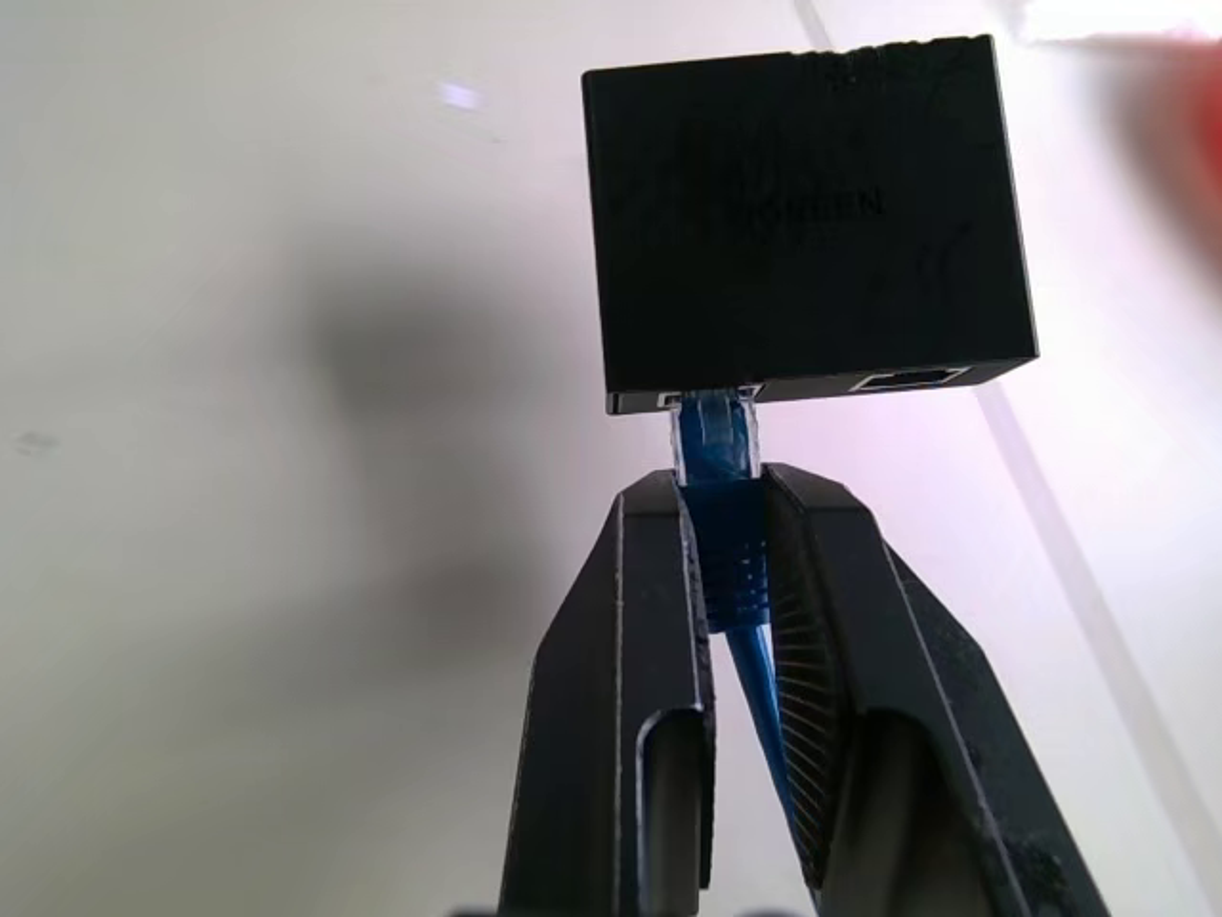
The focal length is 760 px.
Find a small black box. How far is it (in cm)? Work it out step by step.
Position in the image: (808, 220)
Endpoints: (596, 242), (1014, 207)
Size in pixels = √((1014 − 596)² + (242 − 207)²) = 419 px
True size ≈ 5.1 cm
Depth = focal length × true size / size in pixels = 760 × 5.1 / 419 = 9.3 cm
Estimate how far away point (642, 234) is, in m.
0.091
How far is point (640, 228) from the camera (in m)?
0.091
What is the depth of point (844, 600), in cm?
6.7
